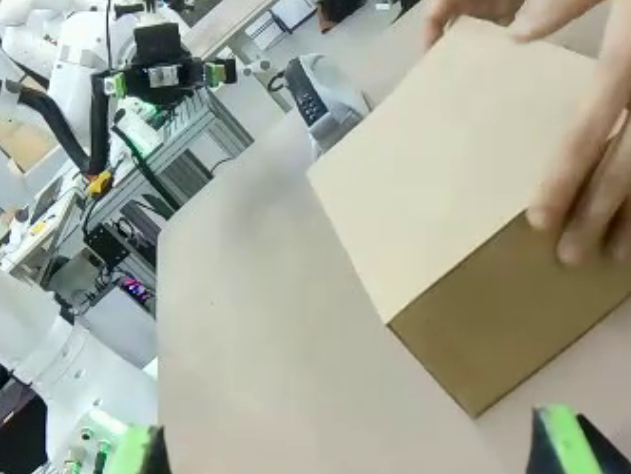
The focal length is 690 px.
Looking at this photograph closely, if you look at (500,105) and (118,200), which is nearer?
(500,105)

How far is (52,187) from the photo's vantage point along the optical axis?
2865 millimetres

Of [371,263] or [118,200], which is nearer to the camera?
[371,263]

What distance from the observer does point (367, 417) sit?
16.77 inches

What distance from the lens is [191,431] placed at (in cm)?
55.4

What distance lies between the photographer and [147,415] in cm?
87.1

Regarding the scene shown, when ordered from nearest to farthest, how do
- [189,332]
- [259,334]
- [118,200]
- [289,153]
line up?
[259,334]
[189,332]
[289,153]
[118,200]

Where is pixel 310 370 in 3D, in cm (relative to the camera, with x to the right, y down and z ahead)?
(-0.4, 9.9, 50.5)

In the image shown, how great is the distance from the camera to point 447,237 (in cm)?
34.9

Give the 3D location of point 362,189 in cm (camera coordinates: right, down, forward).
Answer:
(3.1, -3.2, 45.4)

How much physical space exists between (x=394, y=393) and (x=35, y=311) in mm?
530

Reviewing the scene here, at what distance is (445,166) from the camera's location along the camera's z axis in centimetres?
39.9

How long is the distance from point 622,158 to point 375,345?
23.6 cm

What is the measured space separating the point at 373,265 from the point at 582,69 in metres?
0.17

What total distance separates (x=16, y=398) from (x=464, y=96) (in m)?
2.35

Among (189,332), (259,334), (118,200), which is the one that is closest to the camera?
(259,334)

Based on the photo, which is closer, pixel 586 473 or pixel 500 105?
pixel 586 473

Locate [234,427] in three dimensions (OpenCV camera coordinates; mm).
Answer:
(-63, 147, 516)

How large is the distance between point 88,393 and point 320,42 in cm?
402.1

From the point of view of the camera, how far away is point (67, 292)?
2518mm

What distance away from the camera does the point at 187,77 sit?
2.329 ft

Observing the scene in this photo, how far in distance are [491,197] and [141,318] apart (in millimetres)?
2259

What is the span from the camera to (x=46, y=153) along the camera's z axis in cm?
312.8
